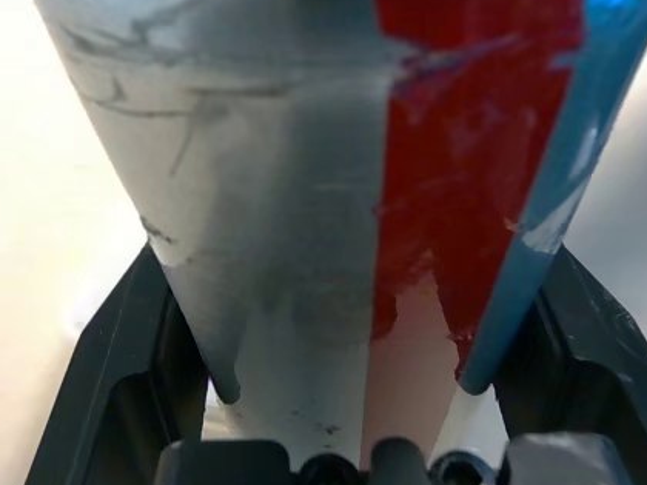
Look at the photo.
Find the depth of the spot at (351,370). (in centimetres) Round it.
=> 8
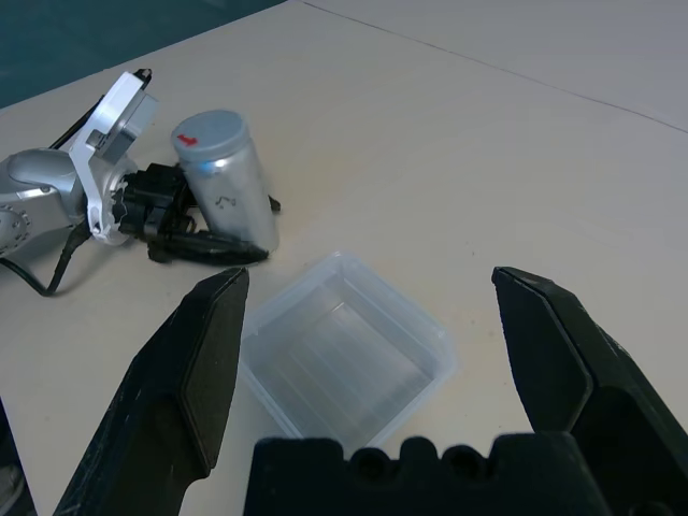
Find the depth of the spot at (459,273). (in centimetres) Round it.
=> 34
